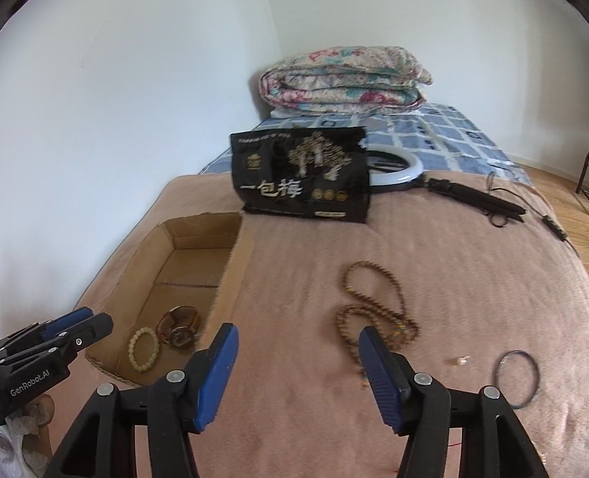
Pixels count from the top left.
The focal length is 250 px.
Let me know the depth of the spot at pixel 509,226. (Unit: inches) Digits only. 13.0
Give me the range from the camera to the spot at pixel 414,201. (Unit: inches) Digits only. 16.5
distance camera the spot at pixel 304,126
(Unit: inches) Digits only. 36.4
